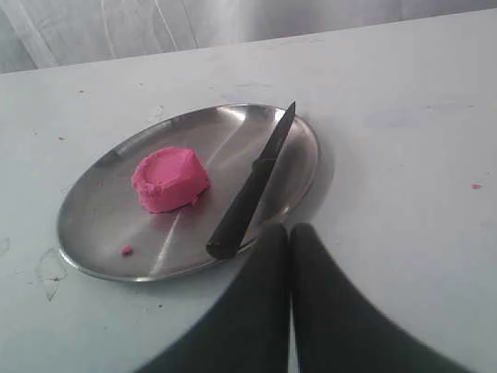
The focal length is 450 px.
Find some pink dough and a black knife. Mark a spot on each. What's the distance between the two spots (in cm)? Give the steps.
Pink dough: pixel (171, 179), depth: about 42.5 cm
Black knife: pixel (252, 183), depth: about 39.2 cm
Offset across the image: about 7.9 cm
Depth offset = 42.5 - 39.2 = 3.3 cm
Straight-line distance = sqrt(offset across the image^2 + depth offset^2) = sqrt(7.9^2 + 3.3^2) = 8.6 cm
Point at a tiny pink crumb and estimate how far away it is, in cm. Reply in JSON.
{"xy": [125, 250], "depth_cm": 39.6}
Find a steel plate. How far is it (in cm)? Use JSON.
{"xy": [97, 212], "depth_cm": 46.0}
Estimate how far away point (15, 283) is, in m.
0.402
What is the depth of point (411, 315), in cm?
28.3
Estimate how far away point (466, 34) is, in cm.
59.3
